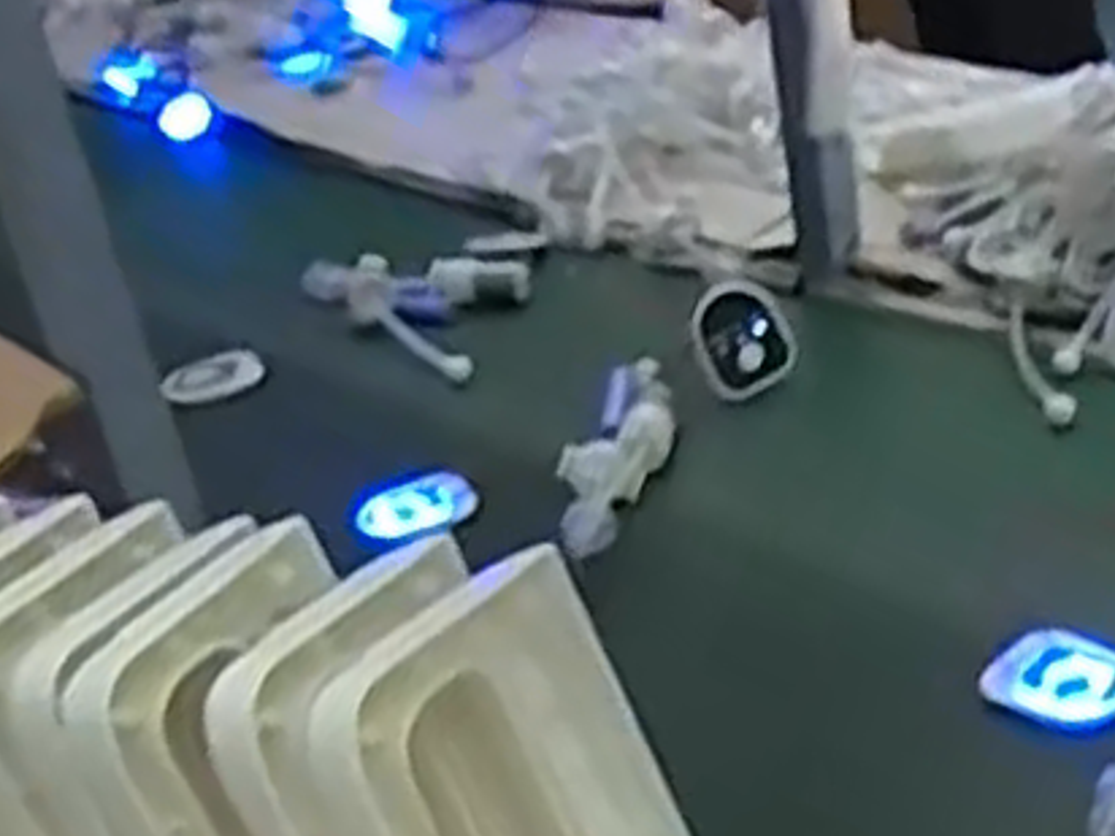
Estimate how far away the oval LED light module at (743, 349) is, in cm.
94.4
